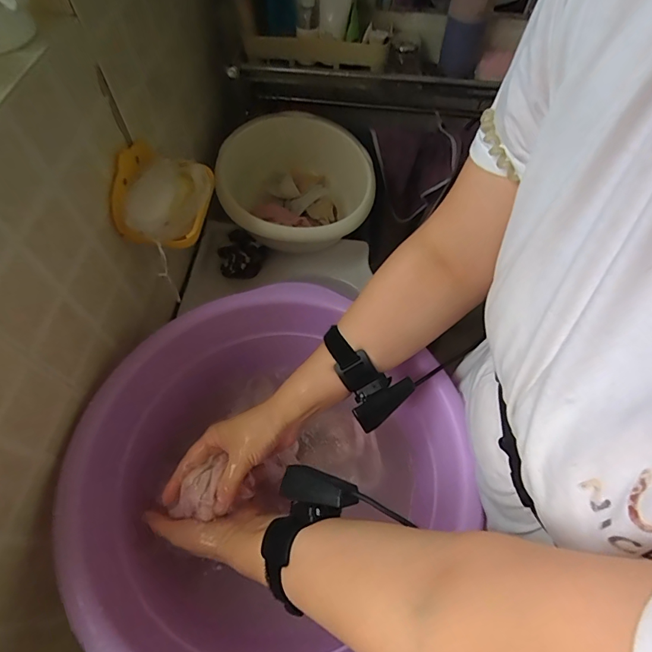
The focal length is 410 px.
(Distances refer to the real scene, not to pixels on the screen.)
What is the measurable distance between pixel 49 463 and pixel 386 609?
14.16 inches

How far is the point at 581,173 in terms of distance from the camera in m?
0.219

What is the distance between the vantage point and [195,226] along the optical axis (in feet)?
1.708

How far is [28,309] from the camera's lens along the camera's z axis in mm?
378

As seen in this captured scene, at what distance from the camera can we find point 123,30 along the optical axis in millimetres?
481

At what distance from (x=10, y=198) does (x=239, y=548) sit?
0.373m

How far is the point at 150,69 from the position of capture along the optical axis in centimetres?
57.3

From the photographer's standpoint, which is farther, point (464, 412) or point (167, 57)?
point (167, 57)

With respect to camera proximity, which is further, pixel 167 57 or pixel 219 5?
pixel 219 5

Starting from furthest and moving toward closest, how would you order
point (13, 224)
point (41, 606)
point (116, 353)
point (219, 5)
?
point (219, 5) > point (116, 353) > point (41, 606) > point (13, 224)

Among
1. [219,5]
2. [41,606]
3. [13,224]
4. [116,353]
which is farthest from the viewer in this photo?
[219,5]

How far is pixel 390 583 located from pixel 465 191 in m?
0.298

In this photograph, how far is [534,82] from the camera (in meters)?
0.242

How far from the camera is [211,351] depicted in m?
0.549

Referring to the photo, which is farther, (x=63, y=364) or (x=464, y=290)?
(x=63, y=364)

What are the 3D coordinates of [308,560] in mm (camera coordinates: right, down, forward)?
(-13, 180, 314)

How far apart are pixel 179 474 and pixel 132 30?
0.526m

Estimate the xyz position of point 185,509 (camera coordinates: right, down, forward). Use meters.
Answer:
(-0.144, 0.189, 0.420)

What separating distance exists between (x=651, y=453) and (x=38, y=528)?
1.691 ft

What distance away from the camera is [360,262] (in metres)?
0.776

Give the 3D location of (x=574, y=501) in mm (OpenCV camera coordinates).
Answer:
(140, 100, 232)

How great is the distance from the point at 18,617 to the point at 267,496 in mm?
257

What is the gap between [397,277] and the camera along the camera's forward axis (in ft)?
1.276
